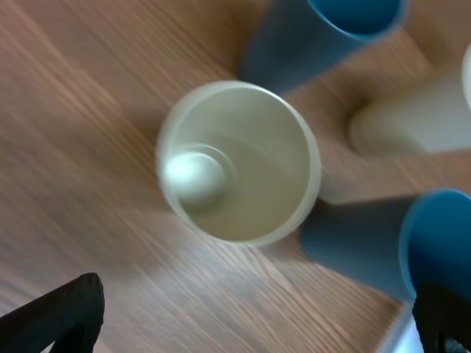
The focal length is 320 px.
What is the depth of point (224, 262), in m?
0.335
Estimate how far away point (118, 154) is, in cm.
30.9
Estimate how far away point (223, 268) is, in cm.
33.4
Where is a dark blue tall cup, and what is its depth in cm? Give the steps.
Position in the image: (400, 243)
Edge pixels: (398, 198), (399, 298)
Apparent size = √((399 - 398)² + (298 - 198)²) = 100 px
True size ≈ 7.1 cm
Depth = focal length · true size / apparent size = 320 · 7.1 / 100 = 22.7 cm
